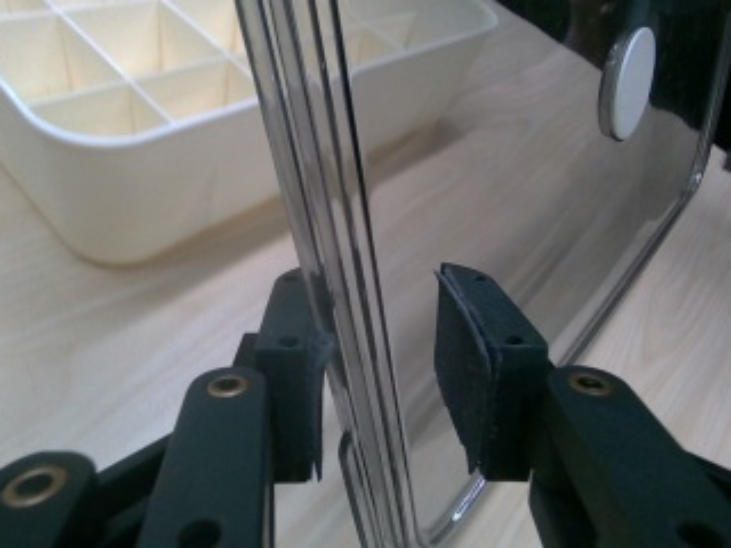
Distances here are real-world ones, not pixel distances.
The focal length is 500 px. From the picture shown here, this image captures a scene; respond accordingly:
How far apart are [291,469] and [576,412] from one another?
43mm

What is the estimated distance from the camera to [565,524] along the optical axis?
2.68 inches

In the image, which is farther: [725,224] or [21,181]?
[725,224]

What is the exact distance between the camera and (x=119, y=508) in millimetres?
60

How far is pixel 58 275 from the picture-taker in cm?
20.6

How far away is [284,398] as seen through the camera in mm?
75

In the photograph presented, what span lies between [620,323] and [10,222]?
0.327 meters

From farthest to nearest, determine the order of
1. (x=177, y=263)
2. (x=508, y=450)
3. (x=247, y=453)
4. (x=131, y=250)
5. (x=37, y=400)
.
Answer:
(x=177, y=263) > (x=131, y=250) > (x=37, y=400) > (x=508, y=450) > (x=247, y=453)

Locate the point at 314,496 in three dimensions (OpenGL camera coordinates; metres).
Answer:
(-0.020, -0.085, -0.187)

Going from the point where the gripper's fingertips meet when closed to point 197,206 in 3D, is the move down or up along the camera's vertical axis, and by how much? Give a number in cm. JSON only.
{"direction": "up", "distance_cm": 3.8}

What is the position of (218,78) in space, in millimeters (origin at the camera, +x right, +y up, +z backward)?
(-78, 103, -257)

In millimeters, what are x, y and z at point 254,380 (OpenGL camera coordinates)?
(-16, -15, -70)

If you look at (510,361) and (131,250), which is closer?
(510,361)

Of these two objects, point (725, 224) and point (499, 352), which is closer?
point (499, 352)

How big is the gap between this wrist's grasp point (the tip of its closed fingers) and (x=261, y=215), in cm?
16.5

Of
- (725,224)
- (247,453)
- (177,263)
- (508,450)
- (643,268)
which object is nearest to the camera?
(247,453)

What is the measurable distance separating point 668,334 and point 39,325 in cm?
33.6

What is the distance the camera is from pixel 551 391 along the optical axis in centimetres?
7.2

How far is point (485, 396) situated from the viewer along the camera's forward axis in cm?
7.7

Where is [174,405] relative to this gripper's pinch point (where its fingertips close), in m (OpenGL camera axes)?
(-0.077, -0.044, -0.076)

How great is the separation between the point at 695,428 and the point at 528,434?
24.8 cm

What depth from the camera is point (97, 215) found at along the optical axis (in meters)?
0.186

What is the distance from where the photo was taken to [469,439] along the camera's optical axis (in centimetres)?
8.5

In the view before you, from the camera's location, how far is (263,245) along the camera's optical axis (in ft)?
0.826

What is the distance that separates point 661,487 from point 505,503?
0.574 ft

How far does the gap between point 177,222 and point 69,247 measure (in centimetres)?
5.1

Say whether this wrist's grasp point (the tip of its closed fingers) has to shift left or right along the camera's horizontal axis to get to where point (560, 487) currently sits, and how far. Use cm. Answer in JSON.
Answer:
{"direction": "right", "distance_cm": 2.5}
